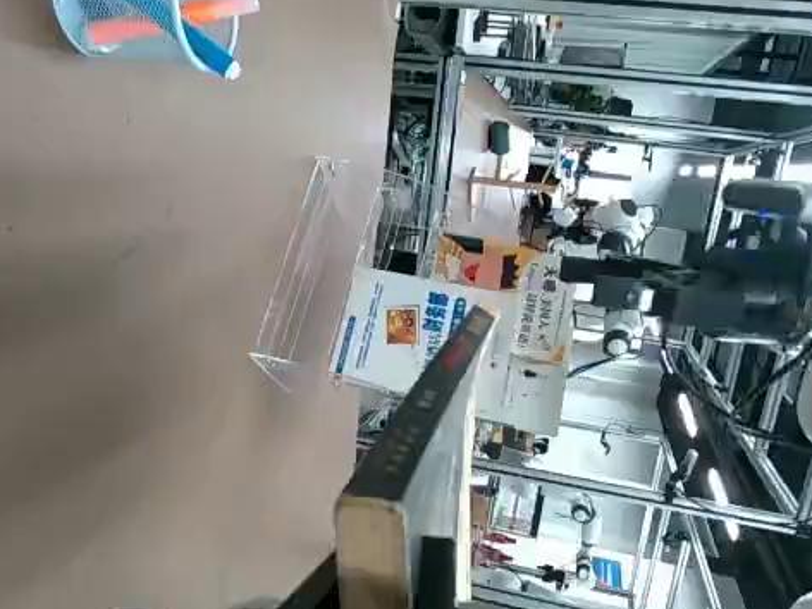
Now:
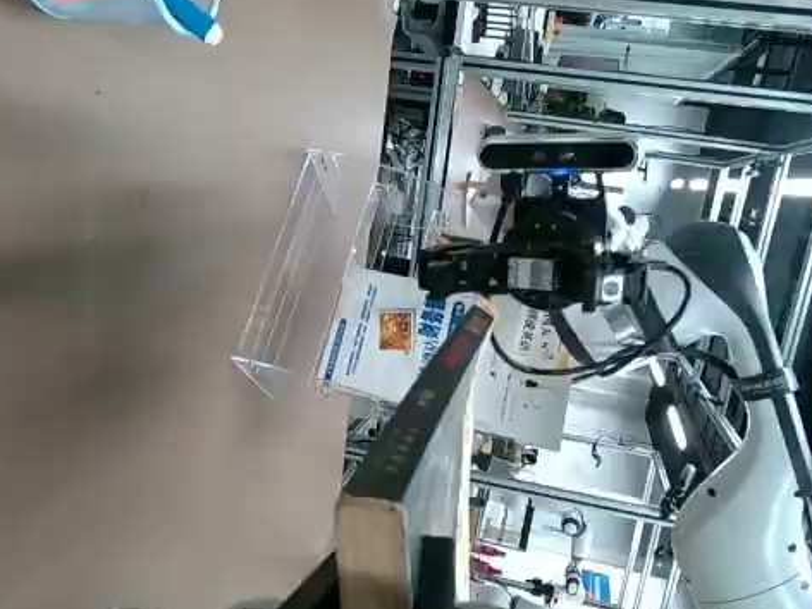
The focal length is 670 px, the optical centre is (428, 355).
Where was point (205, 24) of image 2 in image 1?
[225, 62]
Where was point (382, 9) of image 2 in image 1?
[384, 17]
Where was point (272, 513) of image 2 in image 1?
[289, 499]
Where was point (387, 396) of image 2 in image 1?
[395, 387]
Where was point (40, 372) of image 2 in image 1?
[83, 371]
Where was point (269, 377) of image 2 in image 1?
[284, 371]
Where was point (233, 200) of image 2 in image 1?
[248, 209]
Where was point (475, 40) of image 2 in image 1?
[477, 39]
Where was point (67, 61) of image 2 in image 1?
[103, 95]
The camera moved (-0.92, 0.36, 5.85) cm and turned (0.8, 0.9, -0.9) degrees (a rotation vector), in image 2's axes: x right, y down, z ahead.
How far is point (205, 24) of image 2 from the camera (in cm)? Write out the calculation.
Match in image 1: (225, 62)
Lens distortion: small
With the camera's turn undone = (225, 62) rotated by (-0.8, -0.9, 0.9) degrees = (219, 68)
Shift in y = 68 − 24 = 44 px
Pixels from centre = 68 − 355 = -287 px
Depth = (focal length × move down − pixels from centre × move ahead) / shift = (670 × 0.36 − (-287) × 5.85) / 44 = (241.2 − (-1678.95)) / 44 = 1920.15 / 44 = 43.6 cm
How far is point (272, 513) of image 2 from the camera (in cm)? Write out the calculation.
Match in image 1: (289, 499)
Lens distortion: small
With the camera's turn undone = (289, 499) rotated by (-0.8, -0.9, 0.9) degrees = (275, 507)
Shift in y = 507 − 513 = -6 px, too small to triangulate
Estimated depth ≈ 102.3 cm
